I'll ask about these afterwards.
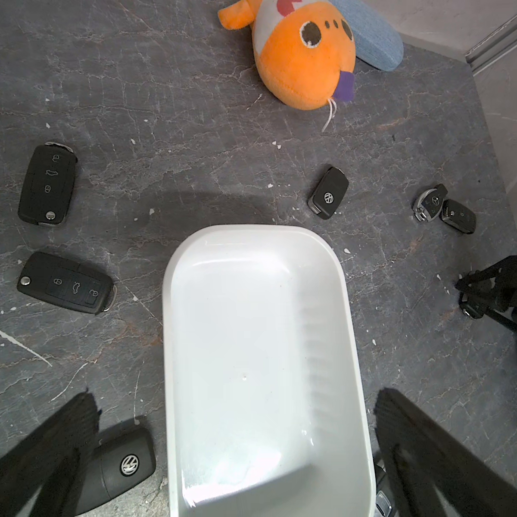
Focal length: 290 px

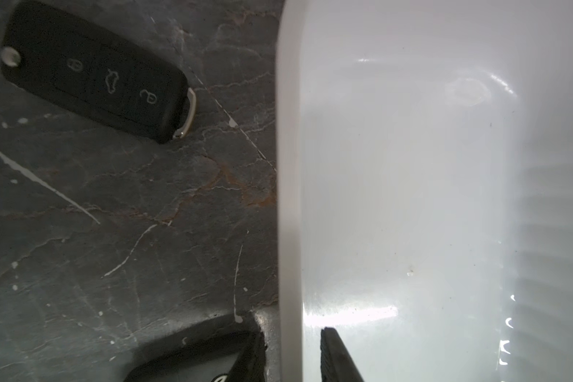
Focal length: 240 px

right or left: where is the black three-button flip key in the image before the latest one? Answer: left
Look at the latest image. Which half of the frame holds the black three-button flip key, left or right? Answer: left
